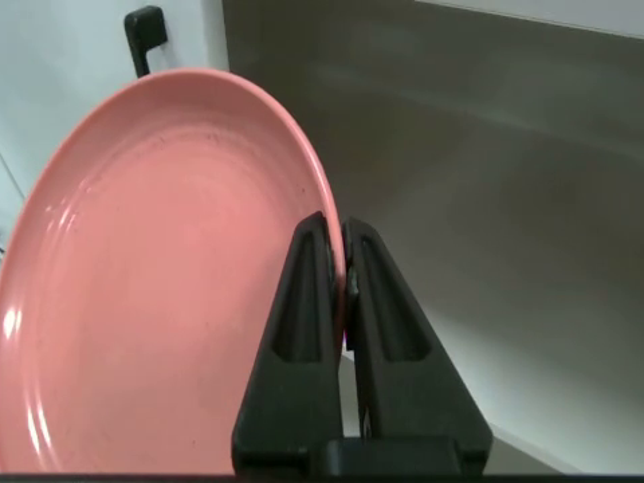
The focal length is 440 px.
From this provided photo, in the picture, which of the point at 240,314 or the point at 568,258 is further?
the point at 568,258

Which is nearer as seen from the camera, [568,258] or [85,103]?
[85,103]

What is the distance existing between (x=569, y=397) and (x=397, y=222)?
9.50 inches

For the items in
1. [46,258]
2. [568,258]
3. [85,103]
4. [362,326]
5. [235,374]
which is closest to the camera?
[362,326]

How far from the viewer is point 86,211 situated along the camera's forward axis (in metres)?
0.181

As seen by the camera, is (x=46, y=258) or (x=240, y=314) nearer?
(x=240, y=314)

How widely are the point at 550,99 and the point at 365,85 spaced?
0.254 m

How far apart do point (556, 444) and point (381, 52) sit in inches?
20.97

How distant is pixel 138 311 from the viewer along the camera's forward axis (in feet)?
0.551

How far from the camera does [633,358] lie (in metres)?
0.393

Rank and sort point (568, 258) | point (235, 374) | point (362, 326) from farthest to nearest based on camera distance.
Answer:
point (568, 258) → point (235, 374) → point (362, 326)

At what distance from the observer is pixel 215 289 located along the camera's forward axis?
154 mm

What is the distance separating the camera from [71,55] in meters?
0.313

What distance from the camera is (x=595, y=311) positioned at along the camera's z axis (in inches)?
16.96

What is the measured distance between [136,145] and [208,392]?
10.0cm

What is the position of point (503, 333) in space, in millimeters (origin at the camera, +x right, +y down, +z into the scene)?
(167, 85, 409)

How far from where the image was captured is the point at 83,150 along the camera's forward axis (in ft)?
0.563

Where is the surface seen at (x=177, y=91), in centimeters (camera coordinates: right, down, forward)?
(-5.2, -5.4, 15.3)

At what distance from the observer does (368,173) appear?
0.565 meters

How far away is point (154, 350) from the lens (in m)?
0.162

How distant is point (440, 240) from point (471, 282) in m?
0.063

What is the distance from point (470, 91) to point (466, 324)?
1.172ft

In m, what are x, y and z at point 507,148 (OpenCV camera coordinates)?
(0.250, -0.127, 0.598)
